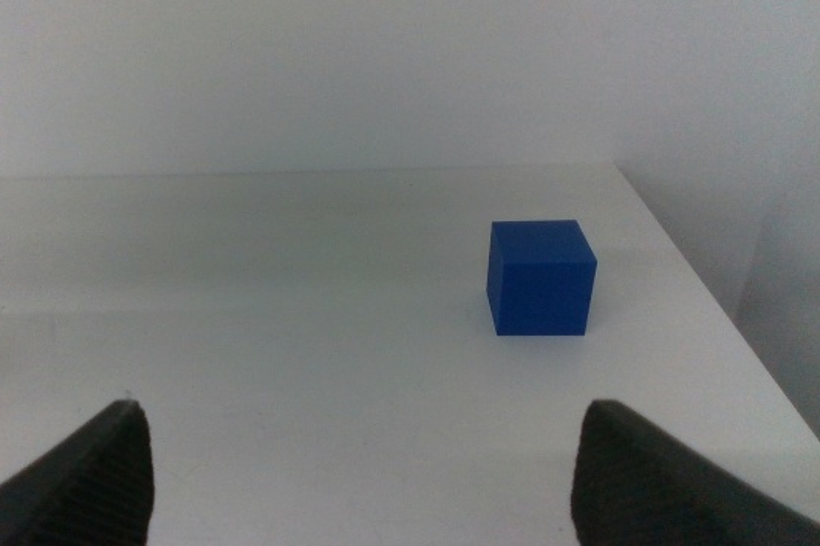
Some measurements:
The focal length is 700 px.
| the blue cube distance from lens (millimetres) | 390 |
| the blue cube horizontal side vs hand | right |
